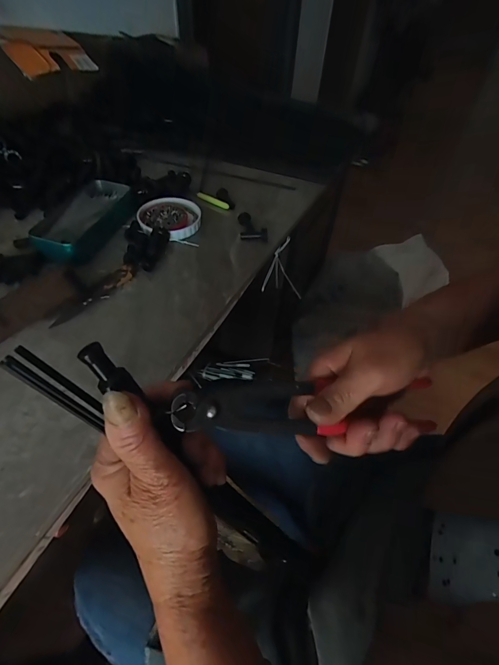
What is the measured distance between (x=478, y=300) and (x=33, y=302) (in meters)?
0.431

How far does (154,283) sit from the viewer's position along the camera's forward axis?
443mm

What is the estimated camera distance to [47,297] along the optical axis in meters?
0.398

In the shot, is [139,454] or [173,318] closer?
[139,454]

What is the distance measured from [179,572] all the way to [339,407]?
135 millimetres

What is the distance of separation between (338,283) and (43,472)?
0.958 m

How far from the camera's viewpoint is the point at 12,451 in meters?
0.303

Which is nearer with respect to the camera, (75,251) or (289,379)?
(75,251)

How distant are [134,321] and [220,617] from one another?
0.288 meters

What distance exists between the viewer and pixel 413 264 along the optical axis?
788mm

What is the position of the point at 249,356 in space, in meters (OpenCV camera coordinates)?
(-0.001, 0.088, 1.307)

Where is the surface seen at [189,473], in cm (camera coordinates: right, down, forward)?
(-3.7, 8.7, 22.0)

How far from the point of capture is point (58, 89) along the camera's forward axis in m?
0.793

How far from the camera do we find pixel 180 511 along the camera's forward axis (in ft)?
0.658

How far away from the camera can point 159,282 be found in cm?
44.4

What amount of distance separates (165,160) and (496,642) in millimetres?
733

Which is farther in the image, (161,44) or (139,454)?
(161,44)

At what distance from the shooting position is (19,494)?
280mm

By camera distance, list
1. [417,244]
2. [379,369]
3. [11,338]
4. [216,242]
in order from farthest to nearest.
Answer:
[417,244] > [216,242] > [11,338] > [379,369]

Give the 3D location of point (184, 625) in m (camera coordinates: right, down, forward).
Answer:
(-0.034, 0.155, 0.189)

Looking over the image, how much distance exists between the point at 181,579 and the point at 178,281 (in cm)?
32.5

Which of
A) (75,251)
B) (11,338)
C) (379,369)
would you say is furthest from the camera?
(75,251)

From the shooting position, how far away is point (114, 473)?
209 millimetres
